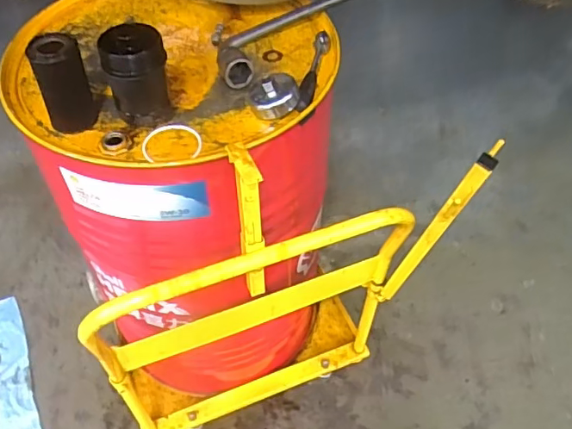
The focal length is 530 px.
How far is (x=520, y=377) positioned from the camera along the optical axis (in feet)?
4.921

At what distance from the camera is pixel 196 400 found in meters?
1.339

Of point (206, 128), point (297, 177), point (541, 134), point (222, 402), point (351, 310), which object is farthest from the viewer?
point (541, 134)

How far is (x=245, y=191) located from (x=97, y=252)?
44.9cm

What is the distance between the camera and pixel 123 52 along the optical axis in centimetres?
69.7

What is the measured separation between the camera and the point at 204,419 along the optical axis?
128.7 cm

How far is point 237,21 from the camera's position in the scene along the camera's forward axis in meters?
0.982

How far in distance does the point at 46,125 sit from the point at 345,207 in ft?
4.864

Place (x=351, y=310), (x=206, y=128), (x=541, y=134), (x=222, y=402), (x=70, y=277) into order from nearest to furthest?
(x=206, y=128), (x=222, y=402), (x=351, y=310), (x=70, y=277), (x=541, y=134)

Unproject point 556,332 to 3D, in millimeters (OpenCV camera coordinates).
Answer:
(746, 327, 1513)

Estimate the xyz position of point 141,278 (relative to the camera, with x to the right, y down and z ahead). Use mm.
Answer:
(-286, 127, 1035)

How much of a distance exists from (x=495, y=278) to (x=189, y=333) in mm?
985

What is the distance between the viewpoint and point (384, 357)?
150.7 cm

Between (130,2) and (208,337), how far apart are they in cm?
66.5

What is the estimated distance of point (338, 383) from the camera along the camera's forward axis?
1478 mm

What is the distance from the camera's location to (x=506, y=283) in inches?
61.96

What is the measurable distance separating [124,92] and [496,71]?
1.723 m

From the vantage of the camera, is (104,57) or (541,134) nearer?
(104,57)

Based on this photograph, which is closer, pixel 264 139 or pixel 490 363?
pixel 264 139

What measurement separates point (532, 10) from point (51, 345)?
2101 millimetres

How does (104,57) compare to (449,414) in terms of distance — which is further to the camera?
(449,414)

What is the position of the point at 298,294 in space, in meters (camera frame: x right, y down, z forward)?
(0.024, 0.160, 1.068)

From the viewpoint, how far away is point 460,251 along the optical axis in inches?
64.20
